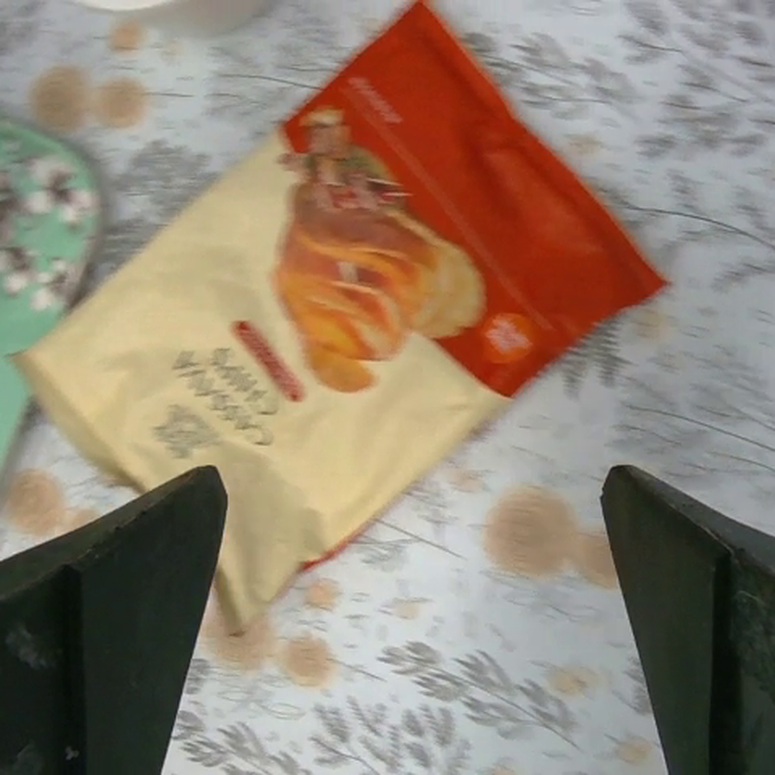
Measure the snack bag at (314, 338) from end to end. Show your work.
Physical size ≈ 27.2 cm
Edge pixels: (142, 488), (540, 143)
Size in pixels = sqrt((540 - 142)^2 + (488 - 143)^2) = 527 px
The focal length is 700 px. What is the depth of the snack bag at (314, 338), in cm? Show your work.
Depth = focal length * physical size / size in pixels = 700 * 27.2 / 527 = 36.1 cm
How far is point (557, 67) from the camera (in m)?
0.355
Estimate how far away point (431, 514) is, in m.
0.367
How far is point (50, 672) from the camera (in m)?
0.081
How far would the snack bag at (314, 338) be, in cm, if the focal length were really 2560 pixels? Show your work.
Depth = focal length * physical size / size in pixels = 2560 * 27.2 / 527 = 132.1 cm
